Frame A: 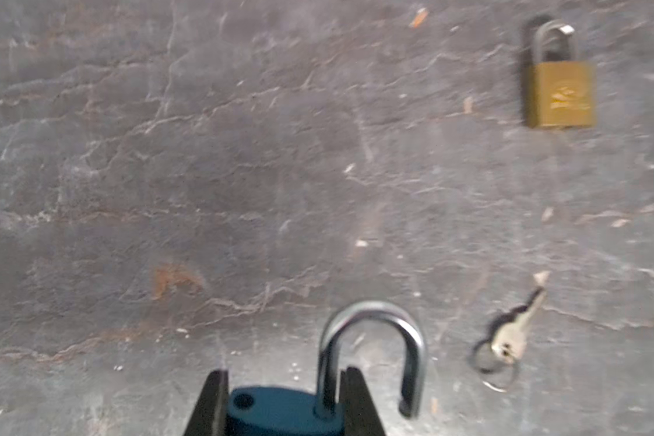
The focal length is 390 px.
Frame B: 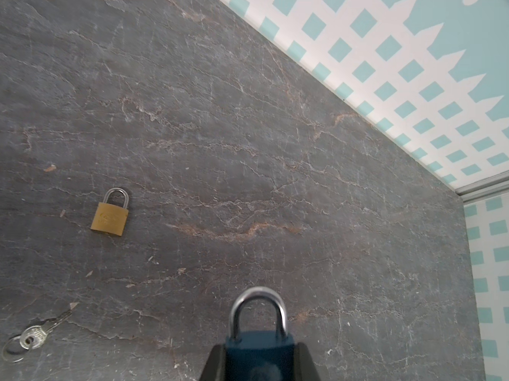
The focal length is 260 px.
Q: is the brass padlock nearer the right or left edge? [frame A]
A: right
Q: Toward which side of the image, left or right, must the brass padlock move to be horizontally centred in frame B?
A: right
